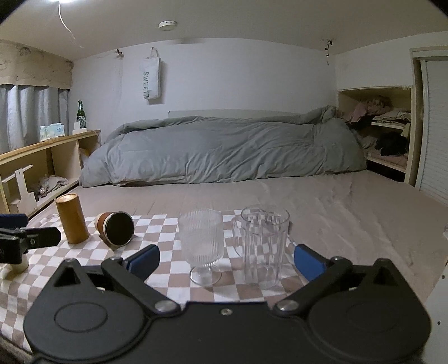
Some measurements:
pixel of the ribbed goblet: 201,243
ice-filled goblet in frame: no
